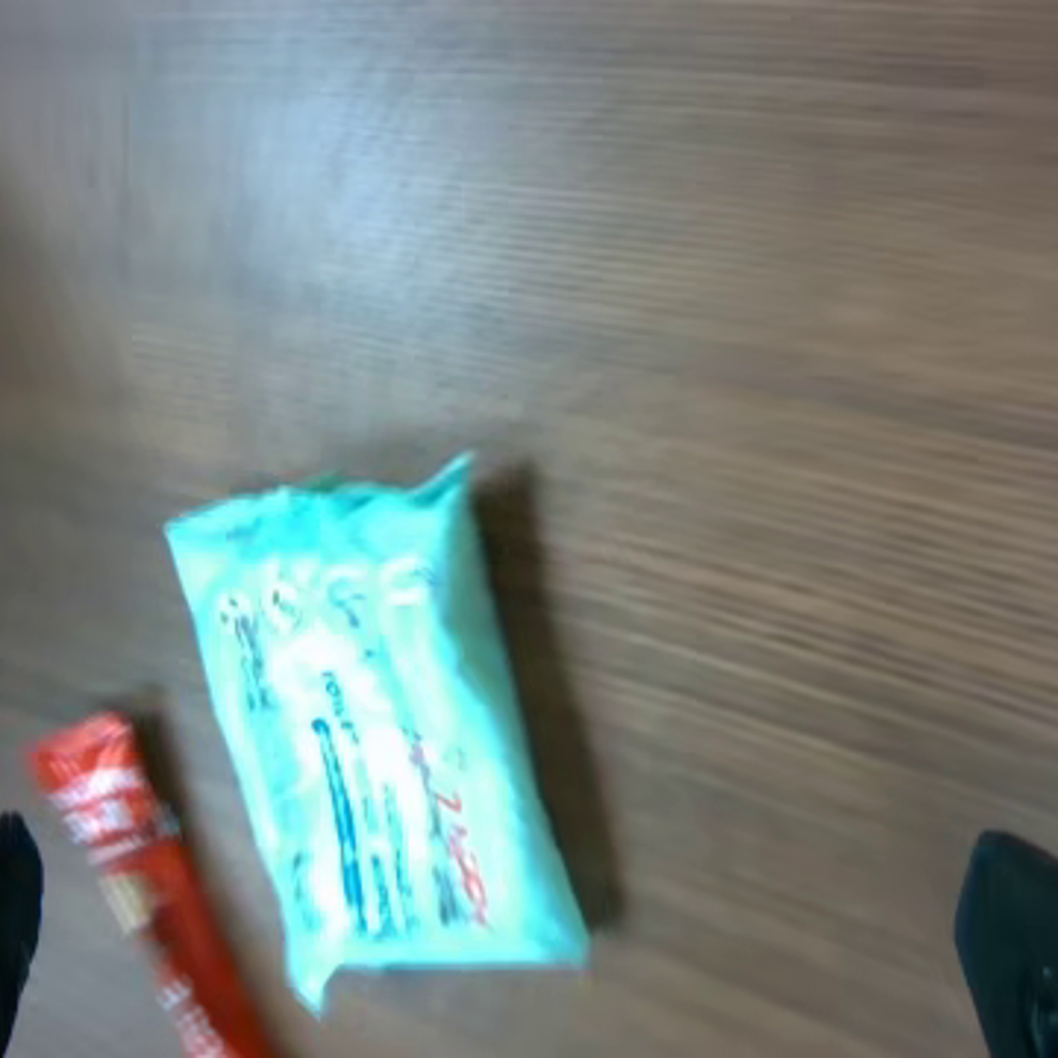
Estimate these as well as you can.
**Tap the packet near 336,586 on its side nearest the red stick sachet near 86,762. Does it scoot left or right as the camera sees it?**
Right.

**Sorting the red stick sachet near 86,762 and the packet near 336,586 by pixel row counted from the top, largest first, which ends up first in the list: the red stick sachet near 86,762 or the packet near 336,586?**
The red stick sachet.

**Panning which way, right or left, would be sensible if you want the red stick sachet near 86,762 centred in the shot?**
Left.

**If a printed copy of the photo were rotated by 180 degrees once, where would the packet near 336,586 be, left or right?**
Right.

